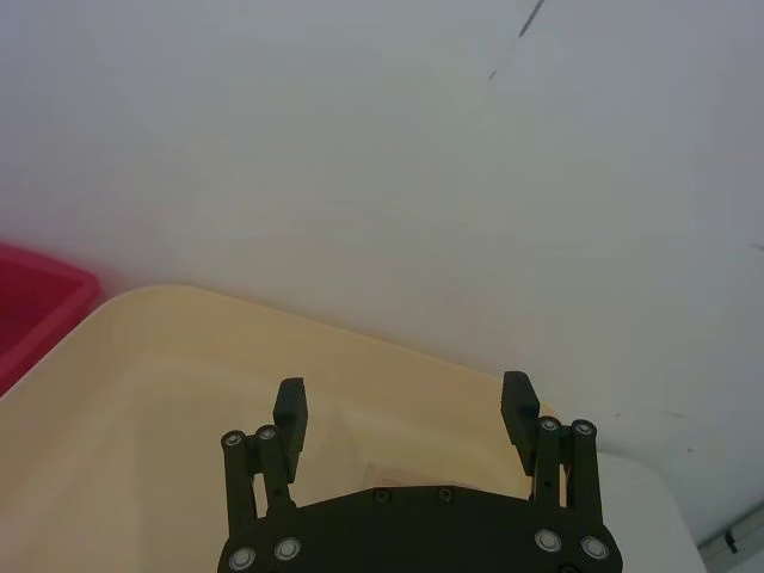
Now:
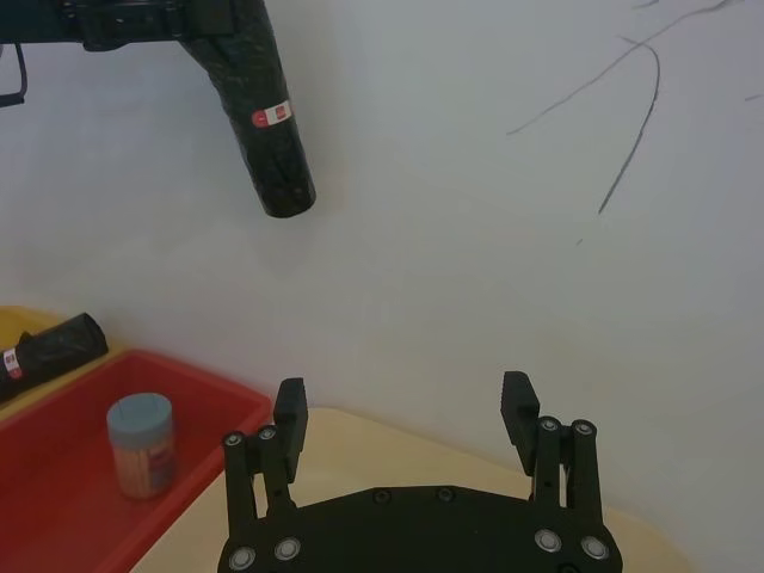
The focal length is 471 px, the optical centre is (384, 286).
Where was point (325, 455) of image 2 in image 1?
[182, 338]
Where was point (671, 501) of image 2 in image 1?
[558, 363]
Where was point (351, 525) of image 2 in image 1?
on the gripper
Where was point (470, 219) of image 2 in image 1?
[362, 23]
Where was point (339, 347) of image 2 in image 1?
[190, 206]
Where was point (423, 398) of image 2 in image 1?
[300, 266]
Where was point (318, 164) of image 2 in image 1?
out of view
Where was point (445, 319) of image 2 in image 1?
[327, 167]
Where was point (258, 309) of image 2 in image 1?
[67, 153]
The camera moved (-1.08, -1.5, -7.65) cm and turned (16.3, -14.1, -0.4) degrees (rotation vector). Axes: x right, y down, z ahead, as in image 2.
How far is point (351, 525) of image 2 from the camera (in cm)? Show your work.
Same point in image 1: it moves with the camera, so can't triangulate
Depth by eye ≈ 10.5 cm
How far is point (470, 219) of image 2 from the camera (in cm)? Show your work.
Same point in image 1: (362, 23)
Lens distortion: small
Without the rotation = (362, 23) rotated by (-16.3, 14.1, 0.4) degrees = (477, 176)
Disparity in y = 176 - 219 = -43 px
Pixels from centre = 176 - 286 = -110 px
Depth = (focal length * move down - pixels from centre * move ahead) / disparity = (471 * (-1.5) - (-110) * (-7.65)) / (-43) = (-706.5 - 841.5) / (-43) = -1548 / (-43) = 36.0 cm
